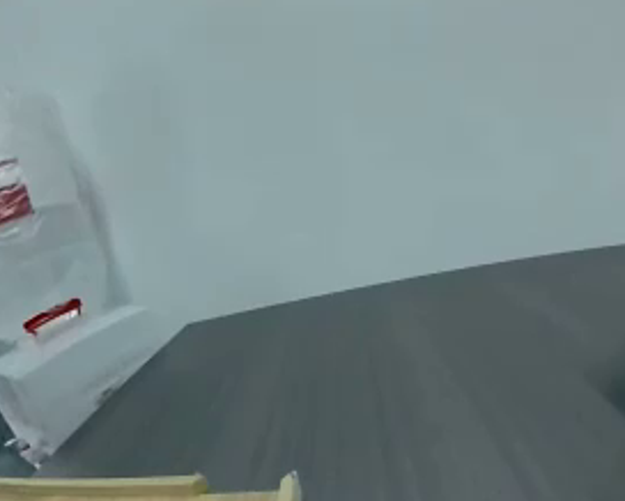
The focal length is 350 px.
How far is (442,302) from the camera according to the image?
50.9cm

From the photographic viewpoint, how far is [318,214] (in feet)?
2.21

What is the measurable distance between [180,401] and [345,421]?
224 mm

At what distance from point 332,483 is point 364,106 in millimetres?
610

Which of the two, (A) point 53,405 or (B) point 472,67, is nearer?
(A) point 53,405

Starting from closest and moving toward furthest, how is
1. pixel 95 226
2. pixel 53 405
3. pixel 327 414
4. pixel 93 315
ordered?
pixel 327 414 → pixel 53 405 → pixel 93 315 → pixel 95 226

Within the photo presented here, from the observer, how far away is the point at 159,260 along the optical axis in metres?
0.71

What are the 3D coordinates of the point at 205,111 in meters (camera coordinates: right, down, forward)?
(-0.194, -0.270, 0.660)

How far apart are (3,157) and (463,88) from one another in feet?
2.52

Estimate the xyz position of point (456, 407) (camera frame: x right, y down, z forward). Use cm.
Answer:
(12.3, 12.3, 25.9)

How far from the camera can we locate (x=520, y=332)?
0.36 meters

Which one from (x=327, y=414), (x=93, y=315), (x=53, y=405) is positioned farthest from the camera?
(x=93, y=315)

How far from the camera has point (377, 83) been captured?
0.64 m

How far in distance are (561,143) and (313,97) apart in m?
0.47

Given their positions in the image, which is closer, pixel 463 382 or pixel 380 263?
pixel 463 382

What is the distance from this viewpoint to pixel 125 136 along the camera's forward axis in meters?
0.68

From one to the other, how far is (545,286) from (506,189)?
22.5 cm

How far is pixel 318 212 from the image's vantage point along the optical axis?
67.4 centimetres

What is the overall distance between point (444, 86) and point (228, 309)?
59.3cm

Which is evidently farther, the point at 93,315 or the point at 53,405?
the point at 93,315

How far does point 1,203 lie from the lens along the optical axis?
44.0 centimetres

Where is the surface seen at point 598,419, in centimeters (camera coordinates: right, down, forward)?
(21.6, 10.6, 19.9)

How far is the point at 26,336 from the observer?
47.1 cm
